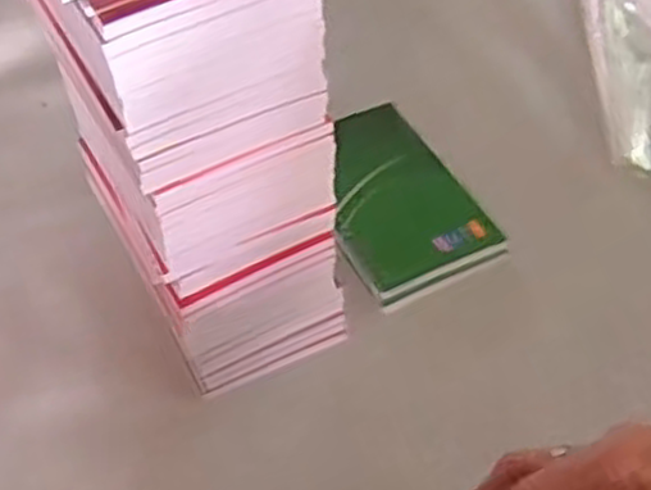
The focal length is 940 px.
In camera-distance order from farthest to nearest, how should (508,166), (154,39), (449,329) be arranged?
1. (508,166)
2. (449,329)
3. (154,39)

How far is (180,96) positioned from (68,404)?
0.640 feet

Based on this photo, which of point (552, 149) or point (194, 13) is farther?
point (552, 149)

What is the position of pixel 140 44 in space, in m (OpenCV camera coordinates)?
(-0.062, -0.068, 0.315)

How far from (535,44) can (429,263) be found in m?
0.201

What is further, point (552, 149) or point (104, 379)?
point (552, 149)

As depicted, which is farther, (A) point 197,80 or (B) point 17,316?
(B) point 17,316

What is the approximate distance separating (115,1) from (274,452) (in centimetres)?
23.3

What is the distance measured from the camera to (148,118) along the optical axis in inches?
13.16

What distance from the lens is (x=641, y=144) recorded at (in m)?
0.551

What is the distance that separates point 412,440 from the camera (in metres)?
0.453

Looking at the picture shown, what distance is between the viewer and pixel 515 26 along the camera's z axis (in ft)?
2.086

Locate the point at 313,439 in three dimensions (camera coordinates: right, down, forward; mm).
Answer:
(-6, 94, 453)

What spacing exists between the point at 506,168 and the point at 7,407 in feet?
0.995

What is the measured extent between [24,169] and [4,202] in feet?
0.079

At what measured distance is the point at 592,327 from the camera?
49.1 centimetres

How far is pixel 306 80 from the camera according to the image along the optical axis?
0.360 m

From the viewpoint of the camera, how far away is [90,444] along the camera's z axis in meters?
0.448

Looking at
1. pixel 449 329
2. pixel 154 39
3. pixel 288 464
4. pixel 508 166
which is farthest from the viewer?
pixel 508 166

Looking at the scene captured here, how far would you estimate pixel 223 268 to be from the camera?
41.6cm

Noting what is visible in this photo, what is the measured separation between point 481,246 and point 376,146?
95 millimetres

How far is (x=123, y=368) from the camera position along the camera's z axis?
468mm

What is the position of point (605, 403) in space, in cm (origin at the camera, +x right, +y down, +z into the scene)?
(13.8, 7.8, 46.2)
